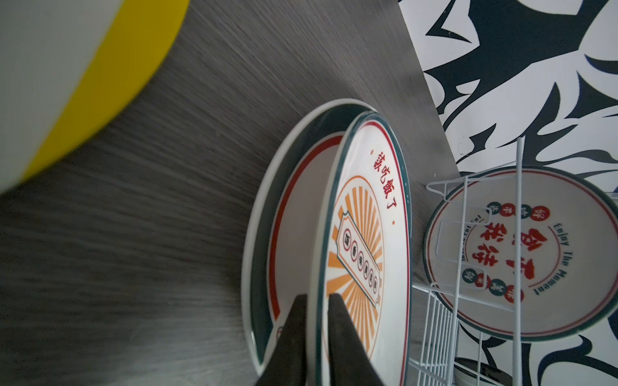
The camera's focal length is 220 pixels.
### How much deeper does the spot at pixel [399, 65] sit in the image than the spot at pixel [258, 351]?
210 mm

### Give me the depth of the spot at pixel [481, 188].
330 mm

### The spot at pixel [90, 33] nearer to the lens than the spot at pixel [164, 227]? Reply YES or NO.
YES

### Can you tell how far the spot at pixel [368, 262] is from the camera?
185 mm

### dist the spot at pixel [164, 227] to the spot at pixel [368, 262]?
152 mm

